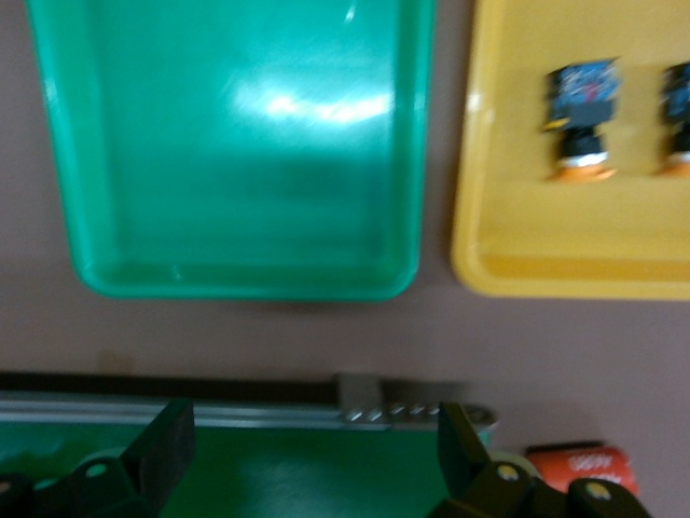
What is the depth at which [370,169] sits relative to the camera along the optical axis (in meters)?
0.311

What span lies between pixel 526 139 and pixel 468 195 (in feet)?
0.223

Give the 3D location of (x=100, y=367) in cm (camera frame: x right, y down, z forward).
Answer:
(-21.0, 9.1, 35.2)

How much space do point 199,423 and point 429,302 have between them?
197 mm

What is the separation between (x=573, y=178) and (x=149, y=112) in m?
0.308

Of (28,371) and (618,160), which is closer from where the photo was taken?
(618,160)

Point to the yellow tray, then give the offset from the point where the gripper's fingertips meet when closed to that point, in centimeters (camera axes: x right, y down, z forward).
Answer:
[561, 239], offset (18.3, -7.7, 17.0)

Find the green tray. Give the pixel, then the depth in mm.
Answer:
(232, 162), 307 mm

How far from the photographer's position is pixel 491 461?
11.2 centimetres

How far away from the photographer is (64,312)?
1.107ft

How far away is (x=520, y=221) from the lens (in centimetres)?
32.9

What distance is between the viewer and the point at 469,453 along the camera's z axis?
0.374 ft

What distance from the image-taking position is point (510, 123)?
30.6 centimetres

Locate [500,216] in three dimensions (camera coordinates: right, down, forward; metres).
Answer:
(0.120, -0.035, 0.327)

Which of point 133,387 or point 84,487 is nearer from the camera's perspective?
point 84,487

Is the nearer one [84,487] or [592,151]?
[84,487]

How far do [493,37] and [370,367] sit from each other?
0.265 m

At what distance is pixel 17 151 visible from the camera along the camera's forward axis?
0.301 m

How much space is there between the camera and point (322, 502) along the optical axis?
1.035ft
